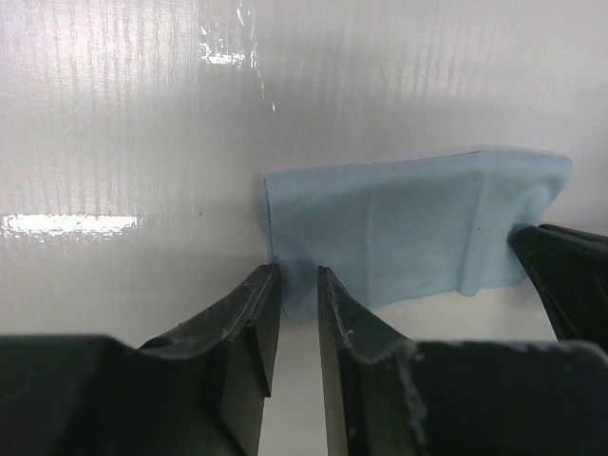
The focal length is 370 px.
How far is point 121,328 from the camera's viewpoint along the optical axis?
14.6cm

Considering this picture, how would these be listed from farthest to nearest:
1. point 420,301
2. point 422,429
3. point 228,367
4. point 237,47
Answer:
point 420,301
point 237,47
point 228,367
point 422,429

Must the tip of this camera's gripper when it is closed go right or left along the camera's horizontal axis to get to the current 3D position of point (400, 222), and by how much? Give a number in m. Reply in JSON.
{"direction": "right", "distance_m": 0.044}

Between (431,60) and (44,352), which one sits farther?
(431,60)

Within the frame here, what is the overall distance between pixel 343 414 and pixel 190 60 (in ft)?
0.377

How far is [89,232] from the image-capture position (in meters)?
0.132

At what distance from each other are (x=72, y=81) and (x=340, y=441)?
0.127 metres

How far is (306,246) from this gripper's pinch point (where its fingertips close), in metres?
0.011

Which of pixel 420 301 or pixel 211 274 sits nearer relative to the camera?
pixel 211 274

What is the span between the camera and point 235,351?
7.0cm

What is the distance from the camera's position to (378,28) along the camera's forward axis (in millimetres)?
132

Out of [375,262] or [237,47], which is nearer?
[237,47]

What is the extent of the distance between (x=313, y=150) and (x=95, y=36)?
3.11 inches

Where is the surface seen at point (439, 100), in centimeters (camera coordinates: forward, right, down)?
(14.7, 5.2, -5.2)

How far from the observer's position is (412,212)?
157 millimetres

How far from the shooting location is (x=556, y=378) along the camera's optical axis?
0.031m

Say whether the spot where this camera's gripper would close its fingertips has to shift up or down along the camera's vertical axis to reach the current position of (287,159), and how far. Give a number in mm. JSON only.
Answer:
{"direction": "up", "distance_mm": 43}

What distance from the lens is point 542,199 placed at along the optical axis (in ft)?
0.564

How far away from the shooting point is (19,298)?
0.133 metres

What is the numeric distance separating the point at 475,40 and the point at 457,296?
0.373 feet

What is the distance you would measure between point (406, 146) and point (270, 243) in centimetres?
6.7

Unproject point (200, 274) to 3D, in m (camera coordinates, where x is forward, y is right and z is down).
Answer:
(0.147, -0.042, 0.017)

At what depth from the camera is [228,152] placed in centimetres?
13.4

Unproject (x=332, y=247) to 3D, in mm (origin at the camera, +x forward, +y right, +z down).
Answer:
(155, 10, 7)

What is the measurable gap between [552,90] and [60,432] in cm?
19.4

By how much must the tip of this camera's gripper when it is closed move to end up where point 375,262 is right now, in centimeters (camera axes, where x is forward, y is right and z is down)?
(1.3, 3.4, -0.3)

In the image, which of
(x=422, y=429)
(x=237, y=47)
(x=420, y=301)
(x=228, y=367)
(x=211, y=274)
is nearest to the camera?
(x=422, y=429)
